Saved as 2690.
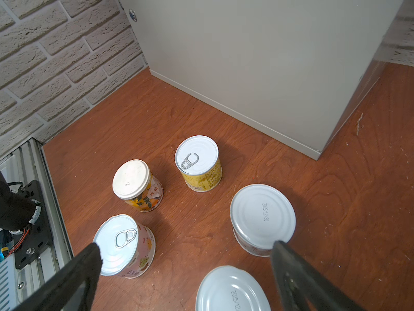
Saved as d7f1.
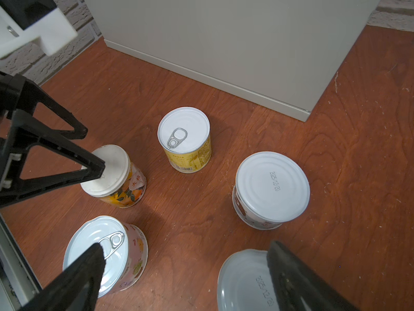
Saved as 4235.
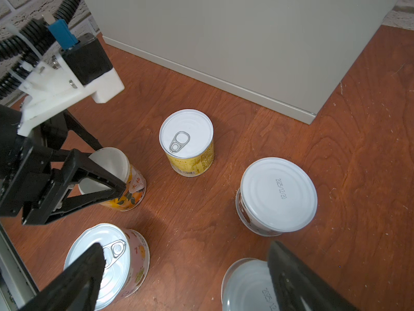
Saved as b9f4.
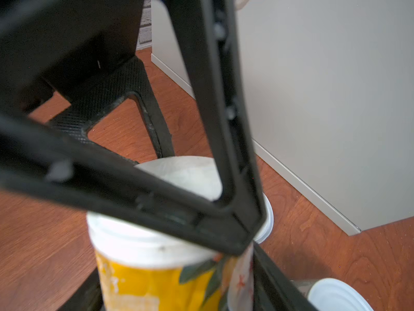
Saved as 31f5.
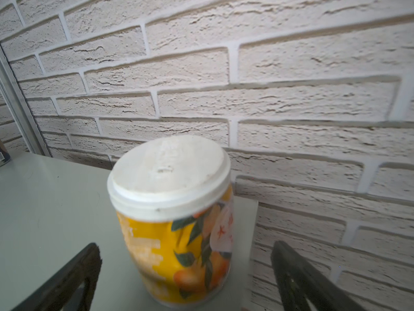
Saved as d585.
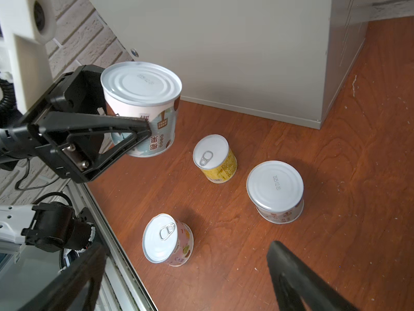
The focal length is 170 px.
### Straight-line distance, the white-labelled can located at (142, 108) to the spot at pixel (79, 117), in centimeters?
5

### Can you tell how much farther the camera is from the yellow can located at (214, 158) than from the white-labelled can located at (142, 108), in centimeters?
20

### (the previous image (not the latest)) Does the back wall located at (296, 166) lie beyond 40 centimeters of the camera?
No.

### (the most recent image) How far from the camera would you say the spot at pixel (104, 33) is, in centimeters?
58

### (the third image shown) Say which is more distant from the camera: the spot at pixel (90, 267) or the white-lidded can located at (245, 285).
white-lidded can located at (245, 285)

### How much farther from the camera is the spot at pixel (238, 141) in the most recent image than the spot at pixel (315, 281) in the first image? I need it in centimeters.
34

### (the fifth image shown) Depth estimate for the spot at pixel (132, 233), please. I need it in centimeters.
8

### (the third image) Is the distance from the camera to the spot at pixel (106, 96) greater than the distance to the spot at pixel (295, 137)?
No.

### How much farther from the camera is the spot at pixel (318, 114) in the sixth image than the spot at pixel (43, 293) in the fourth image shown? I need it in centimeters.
15

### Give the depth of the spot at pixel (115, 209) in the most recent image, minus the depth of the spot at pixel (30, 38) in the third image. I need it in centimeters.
36

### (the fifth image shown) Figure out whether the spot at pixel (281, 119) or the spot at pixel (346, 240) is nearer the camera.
spot at pixel (281, 119)

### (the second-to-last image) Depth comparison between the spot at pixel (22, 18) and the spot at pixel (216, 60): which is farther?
spot at pixel (22, 18)

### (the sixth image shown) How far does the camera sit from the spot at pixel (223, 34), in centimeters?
29

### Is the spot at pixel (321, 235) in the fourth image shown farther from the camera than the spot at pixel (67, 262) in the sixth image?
No.

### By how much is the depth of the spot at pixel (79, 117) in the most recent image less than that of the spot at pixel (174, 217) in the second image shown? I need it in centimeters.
12

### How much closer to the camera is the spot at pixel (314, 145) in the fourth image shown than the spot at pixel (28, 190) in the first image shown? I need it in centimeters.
12

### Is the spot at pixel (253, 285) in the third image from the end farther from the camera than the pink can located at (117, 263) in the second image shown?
No.

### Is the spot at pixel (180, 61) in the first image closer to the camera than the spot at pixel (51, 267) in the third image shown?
No.

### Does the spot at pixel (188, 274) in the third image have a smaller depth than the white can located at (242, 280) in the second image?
No.

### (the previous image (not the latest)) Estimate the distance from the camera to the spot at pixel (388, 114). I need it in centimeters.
22

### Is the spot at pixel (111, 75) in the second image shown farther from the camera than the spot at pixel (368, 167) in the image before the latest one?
Yes.

